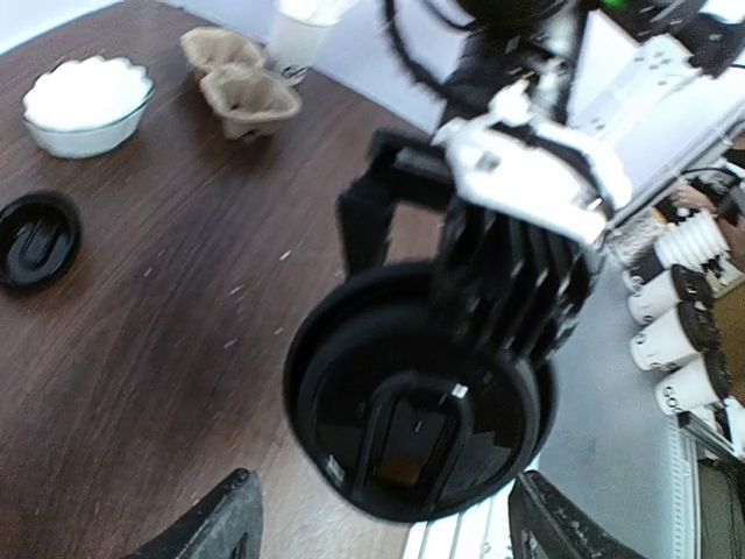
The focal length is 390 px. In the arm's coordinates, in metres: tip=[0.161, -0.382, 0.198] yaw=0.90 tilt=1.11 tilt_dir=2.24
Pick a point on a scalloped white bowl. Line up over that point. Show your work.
Scalloped white bowl: at (84, 107)
Where the gripper would land: (356, 500)
Gap right in the picture ≈ -0.257 m
Gap up in the picture ≈ 0.282 m
Picture right, in the arm's axes = (cos(yaw), sin(yaw)) = (cos(0.90), sin(0.90)) = (0.622, 0.783)
Picture up, in the arm's axes = (-sin(yaw), cos(yaw)) = (-0.783, 0.622)
Move = gap right · picture right + gap up · picture up = -0.257 · (0.622, 0.783) + 0.282 · (-0.783, 0.622) = (-0.381, -0.026) m
Goal = tip + move = (0.161, -0.382) + (-0.381, -0.026) = (-0.220, -0.408) m
Distance to move = √((-0.381)² + (-0.026)²) = 0.382 m
Lined up before moving (within 0.02 m)? 0.382 ≥ 0.02, so no
